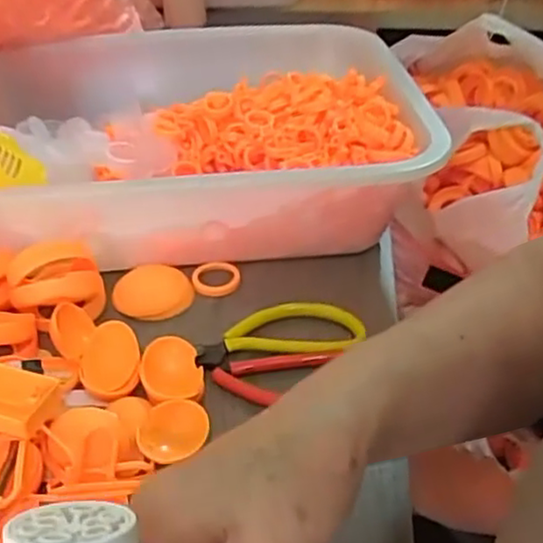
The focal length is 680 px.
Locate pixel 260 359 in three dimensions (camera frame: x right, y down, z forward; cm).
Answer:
(-0.7, 5.5, 42.1)

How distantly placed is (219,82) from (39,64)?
6.77 inches

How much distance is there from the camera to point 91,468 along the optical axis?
0.336 meters

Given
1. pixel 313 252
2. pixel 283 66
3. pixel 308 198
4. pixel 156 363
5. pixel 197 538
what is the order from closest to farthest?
1. pixel 197 538
2. pixel 156 363
3. pixel 308 198
4. pixel 313 252
5. pixel 283 66

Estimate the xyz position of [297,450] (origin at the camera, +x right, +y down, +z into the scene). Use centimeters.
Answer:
(0.8, 5.8, 21.7)

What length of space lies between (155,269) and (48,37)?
0.277 metres

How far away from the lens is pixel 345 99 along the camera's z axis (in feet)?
1.755

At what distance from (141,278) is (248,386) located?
135mm

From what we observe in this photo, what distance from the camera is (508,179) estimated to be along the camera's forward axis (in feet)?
2.787

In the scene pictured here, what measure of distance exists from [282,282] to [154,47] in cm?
28.0

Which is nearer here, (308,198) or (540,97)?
(308,198)

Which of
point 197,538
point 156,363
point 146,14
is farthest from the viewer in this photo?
point 146,14

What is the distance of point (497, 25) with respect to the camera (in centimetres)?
69.1

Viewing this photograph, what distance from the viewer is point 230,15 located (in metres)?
1.026

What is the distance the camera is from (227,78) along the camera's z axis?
0.693 metres

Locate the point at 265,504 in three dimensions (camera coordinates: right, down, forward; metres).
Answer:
(-0.002, 0.073, 0.208)

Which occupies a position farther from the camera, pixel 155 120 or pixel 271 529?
pixel 155 120

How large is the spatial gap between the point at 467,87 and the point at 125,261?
21.89 inches

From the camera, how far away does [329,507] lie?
21.3cm

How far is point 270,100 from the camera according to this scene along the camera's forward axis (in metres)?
0.558

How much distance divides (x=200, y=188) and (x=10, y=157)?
5.44 inches

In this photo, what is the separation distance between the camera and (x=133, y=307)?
18.34 inches

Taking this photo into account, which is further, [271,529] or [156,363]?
[156,363]
